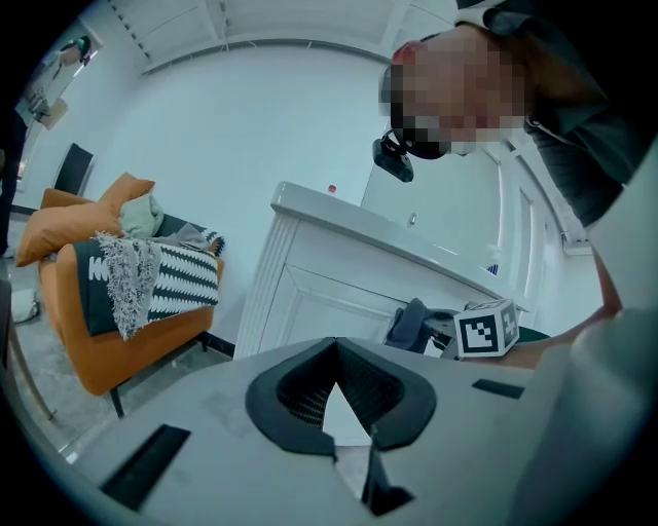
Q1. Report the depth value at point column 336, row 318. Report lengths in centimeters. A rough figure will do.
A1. 30 cm.

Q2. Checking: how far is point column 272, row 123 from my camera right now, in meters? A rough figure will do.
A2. 0.73 m.

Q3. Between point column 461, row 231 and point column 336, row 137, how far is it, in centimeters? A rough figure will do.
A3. 119 cm.

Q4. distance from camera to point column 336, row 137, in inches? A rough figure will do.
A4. 30 in.

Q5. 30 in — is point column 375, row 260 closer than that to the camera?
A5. Yes.

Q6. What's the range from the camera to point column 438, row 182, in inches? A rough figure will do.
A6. 41 in.

